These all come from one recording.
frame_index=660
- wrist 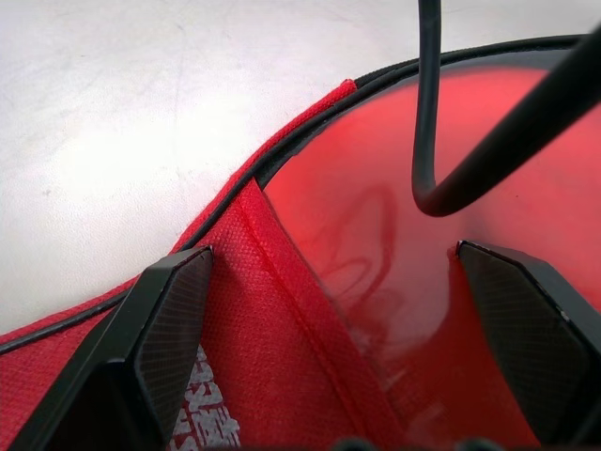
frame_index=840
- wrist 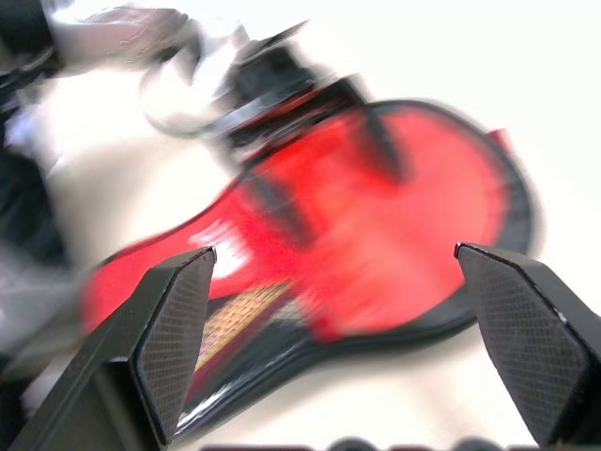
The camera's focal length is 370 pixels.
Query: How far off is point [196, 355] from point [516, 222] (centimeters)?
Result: approx. 20 centimetres
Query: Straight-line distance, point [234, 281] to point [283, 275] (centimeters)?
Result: approx. 3 centimetres
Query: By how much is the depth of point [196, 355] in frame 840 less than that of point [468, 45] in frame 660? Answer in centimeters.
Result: 6 centimetres
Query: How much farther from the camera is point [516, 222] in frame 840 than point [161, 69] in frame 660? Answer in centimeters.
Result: 6 centimetres
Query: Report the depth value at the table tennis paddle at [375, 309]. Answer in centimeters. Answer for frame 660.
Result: approx. 10 centimetres
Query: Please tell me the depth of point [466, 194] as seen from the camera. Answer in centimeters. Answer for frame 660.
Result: approx. 7 centimetres
